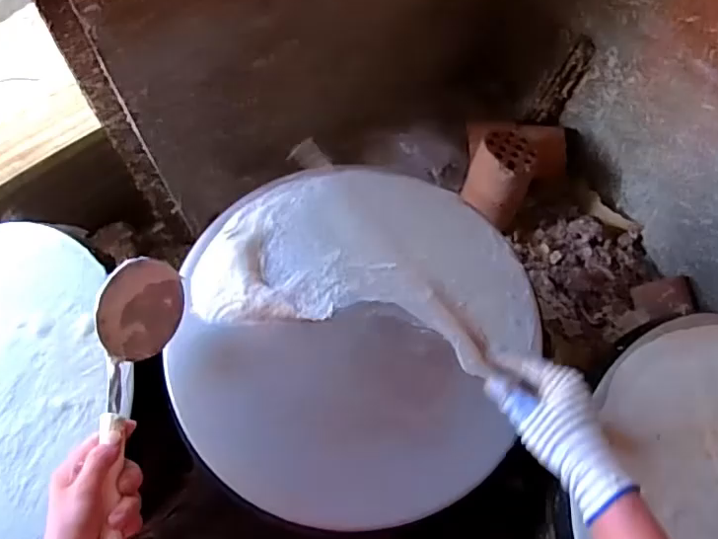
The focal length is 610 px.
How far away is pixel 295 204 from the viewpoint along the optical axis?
629 millimetres

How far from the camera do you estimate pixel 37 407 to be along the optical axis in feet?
1.849

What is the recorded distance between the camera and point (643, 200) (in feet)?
3.058

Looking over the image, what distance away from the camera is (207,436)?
1.813 feet

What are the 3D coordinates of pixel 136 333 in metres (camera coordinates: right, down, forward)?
(-0.209, 0.057, 0.539)

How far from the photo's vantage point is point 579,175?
3.411ft

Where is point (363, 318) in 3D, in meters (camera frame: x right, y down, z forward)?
(0.004, 0.047, 0.575)

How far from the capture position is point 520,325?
0.585 m

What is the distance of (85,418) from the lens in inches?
22.13

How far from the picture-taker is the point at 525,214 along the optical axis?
1.049 metres

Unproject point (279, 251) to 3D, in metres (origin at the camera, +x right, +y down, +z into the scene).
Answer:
(-0.080, -0.018, 0.610)

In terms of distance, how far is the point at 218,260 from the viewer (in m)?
0.599

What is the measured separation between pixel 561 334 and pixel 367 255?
0.418 meters
